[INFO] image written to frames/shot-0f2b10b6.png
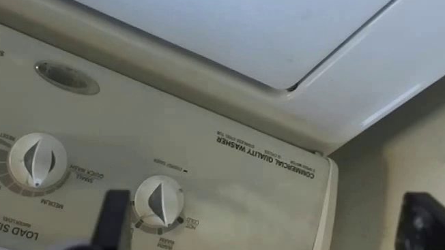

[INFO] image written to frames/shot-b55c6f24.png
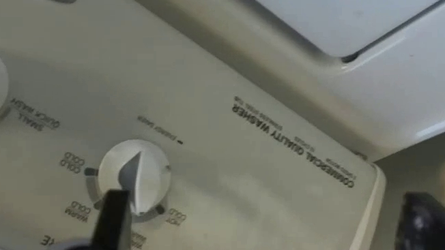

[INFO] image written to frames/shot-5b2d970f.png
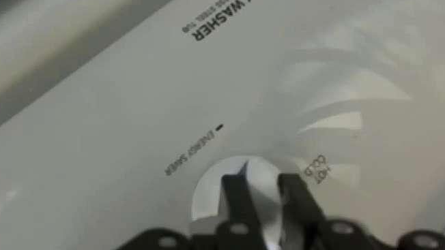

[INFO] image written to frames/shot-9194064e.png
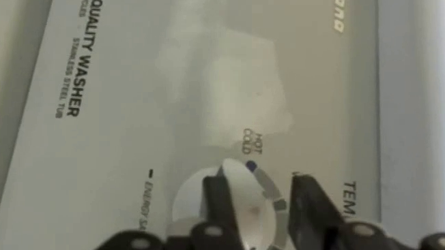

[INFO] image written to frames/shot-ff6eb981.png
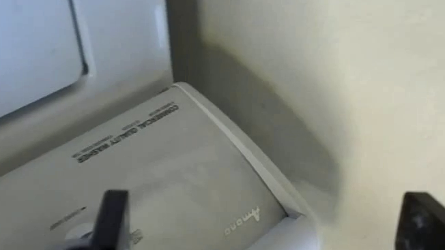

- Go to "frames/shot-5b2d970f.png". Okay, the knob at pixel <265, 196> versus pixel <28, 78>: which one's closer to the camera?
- The knob at pixel <265, 196>.
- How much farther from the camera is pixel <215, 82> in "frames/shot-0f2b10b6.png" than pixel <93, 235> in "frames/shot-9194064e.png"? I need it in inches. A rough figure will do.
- 10 in.
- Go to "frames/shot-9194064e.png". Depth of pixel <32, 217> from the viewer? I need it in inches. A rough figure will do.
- 7 in.
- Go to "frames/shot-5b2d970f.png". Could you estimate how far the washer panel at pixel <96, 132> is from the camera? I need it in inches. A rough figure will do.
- 7 in.
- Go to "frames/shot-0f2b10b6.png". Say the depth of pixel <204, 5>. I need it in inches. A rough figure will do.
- 14 in.
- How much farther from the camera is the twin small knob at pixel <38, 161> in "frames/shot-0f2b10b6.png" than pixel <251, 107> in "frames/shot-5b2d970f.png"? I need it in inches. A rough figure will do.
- 5 in.
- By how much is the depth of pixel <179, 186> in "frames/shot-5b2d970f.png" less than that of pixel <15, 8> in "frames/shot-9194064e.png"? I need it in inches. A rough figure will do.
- 2 in.
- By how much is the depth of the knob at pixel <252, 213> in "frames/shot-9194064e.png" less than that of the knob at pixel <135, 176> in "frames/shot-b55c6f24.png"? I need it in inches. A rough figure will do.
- 3 in.
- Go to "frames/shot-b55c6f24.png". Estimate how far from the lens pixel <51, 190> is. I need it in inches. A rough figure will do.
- 10 in.
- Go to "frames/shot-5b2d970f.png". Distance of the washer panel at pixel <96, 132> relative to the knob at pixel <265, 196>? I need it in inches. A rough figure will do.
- 3 in.
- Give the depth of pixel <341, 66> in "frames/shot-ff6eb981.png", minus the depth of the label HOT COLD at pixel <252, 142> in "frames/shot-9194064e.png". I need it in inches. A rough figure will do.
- 8 in.
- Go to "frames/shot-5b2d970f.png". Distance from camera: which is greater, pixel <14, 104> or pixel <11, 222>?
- Pixel <14, 104>.
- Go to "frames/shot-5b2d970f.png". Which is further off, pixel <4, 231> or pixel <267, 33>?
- Pixel <267, 33>.
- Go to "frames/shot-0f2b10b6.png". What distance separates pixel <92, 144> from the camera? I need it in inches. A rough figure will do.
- 14 in.
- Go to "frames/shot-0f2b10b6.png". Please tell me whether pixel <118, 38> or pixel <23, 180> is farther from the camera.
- Pixel <118, 38>.
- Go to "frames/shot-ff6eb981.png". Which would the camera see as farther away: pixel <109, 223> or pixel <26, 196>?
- Pixel <26, 196>.
